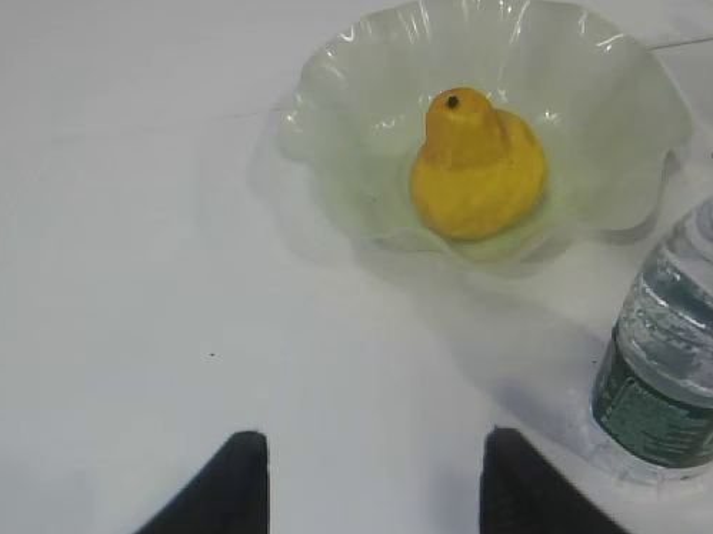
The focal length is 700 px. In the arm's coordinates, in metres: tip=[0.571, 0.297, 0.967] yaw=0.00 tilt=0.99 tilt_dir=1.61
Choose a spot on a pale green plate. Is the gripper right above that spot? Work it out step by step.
Pale green plate: at (347, 76)
Going straight down, the gripper lands: below the picture
Gap right in the picture ~ -0.022 m
Gap up in the picture ~ 0.320 m
Picture right, in the arm's axes = (cos(yaw), sin(yaw)) = (cos(0.00), sin(0.00)) = (1.000, 0.000)
Picture up, in the arm's axes = (-sin(yaw), cos(yaw)) = (0.000, 1.000)
Move = gap right * picture right + gap up * picture up = -0.022 * (1.000, 0.000) + 0.320 * (0.000, 1.000) = (-0.022, 0.320) m
Target = tip + move = (0.571, 0.297) + (-0.022, 0.320) = (0.549, 0.617) m
Length of the move = sqrt((-0.022)**2 + 0.320**2) = 0.321 m
Lined up (within 0.02 m)? 0.321 >= 0.02, so no
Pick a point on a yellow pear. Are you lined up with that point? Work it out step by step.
Yellow pear: at (477, 169)
Going straight down, the gripper lands: below the picture
Gap right in the picture ~ 0.048 m
Gap up in the picture ~ 0.217 m
Picture right, in the arm's axes = (cos(yaw), sin(yaw)) = (cos(0.00), sin(0.00)) = (1.000, 0.000)
Picture up, in the arm's axes = (-sin(yaw), cos(yaw)) = (0.000, 1.000)
Move = gap right * picture right + gap up * picture up = 0.048 * (1.000, 0.000) + 0.217 * (0.000, 1.000) = (0.048, 0.217) m
Target = tip + move = (0.571, 0.297) + (0.048, 0.217) = (0.619, 0.514) m
Length of the move = sqrt(0.048**2 + 0.217**2) = 0.222 m
Lined up (within 0.02 m)? 0.222 >= 0.02, so no
